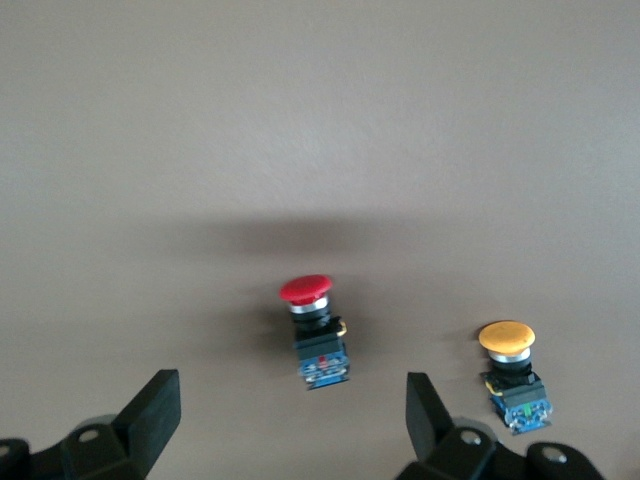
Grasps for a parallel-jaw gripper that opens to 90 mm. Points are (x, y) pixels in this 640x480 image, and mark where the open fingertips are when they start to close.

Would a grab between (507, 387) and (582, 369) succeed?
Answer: No

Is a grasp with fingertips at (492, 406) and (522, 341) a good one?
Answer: No

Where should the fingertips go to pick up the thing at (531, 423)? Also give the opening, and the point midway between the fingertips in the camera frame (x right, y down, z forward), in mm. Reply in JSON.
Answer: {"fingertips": [[471, 384], [542, 363]], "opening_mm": 59, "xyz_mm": [149, 107, 309]}

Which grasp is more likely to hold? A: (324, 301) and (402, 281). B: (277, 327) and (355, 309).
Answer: B

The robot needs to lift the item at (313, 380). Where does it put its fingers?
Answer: [[280, 336], [356, 317]]

